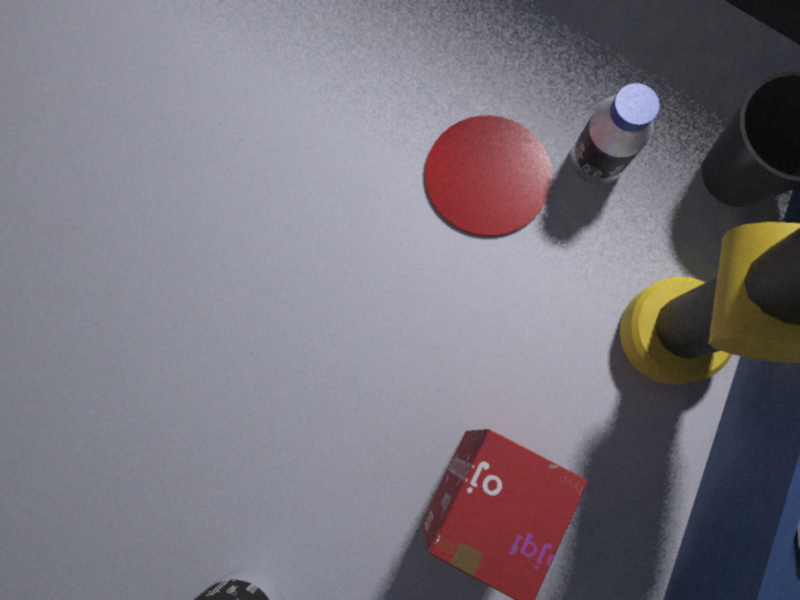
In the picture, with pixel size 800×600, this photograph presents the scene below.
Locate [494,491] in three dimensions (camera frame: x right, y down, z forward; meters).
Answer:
(0.053, 0.107, 0.392)

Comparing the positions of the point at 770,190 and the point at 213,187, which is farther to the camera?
the point at 213,187

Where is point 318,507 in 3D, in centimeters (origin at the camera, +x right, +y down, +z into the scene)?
(-6.1, 15.4, 52.3)

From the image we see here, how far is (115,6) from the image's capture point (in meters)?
0.60

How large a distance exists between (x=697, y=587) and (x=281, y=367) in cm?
33.0

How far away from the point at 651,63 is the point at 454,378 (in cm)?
31.4

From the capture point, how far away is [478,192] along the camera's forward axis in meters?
0.57

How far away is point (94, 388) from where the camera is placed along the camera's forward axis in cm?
53.9

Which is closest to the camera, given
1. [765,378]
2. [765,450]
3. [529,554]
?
[529,554]

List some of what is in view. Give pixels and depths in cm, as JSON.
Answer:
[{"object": "box", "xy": [501, 513], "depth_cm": 39.0}, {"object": "bottle", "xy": [615, 134], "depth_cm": 49.6}]

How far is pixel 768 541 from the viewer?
1.346ft

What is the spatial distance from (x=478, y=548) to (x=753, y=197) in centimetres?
34.4

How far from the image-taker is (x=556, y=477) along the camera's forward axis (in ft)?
1.29

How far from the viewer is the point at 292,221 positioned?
565 mm

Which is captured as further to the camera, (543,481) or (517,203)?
(517,203)

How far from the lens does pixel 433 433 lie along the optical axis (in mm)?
534

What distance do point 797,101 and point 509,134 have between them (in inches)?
8.28

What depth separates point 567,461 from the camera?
20.87 inches
